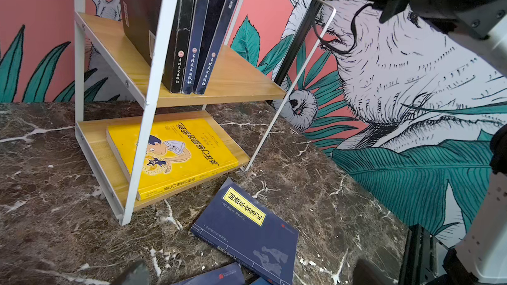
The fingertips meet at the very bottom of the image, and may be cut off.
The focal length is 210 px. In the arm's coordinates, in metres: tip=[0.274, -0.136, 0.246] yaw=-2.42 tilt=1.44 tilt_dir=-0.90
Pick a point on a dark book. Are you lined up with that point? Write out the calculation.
Dark book: pixel (237, 225)
Spot straight below the gripper: below the image
Gap right in the image ≈ 0.071 m
Gap up in the image ≈ 0.197 m
Image right, in the arm's axes = (cos(yaw), sin(yaw)) = (cos(-2.42), sin(-2.42)) = (-0.751, -0.661)
Image up, in the arm's axes = (-sin(yaw), cos(yaw)) = (0.661, -0.751)
Move = gap right * image right + gap up * image up = 0.071 * (-0.751, -0.661) + 0.197 * (0.661, -0.751) = (0.077, -0.195) m
Goal = tip + move = (0.274, -0.136) + (0.077, -0.195) = (0.351, -0.331) m
Distance to move = sqrt(0.077^2 + (-0.195)^2) = 0.210 m
Lined up (within 0.02 m)? 0.210 >= 0.02, so no
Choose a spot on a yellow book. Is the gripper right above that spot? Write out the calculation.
Yellow book: pixel (187, 155)
Spot straight below the gripper: below the image
Gap right in the image ≈ -0.051 m
Gap up in the image ≈ 0.284 m
Image right, in the arm's axes = (cos(yaw), sin(yaw)) = (cos(-2.42), sin(-2.42)) = (-0.751, -0.661)
Image up, in the arm's axes = (-sin(yaw), cos(yaw)) = (0.661, -0.751)
Move = gap right * image right + gap up * image up = -0.051 * (-0.751, -0.661) + 0.284 * (0.661, -0.751) = (0.226, -0.180) m
Goal = tip + move = (0.274, -0.136) + (0.226, -0.180) = (0.500, -0.316) m
Distance to move = sqrt(0.226^2 + (-0.180)^2) = 0.289 m
Lined up (within 0.02 m)? 0.289 >= 0.02, so no
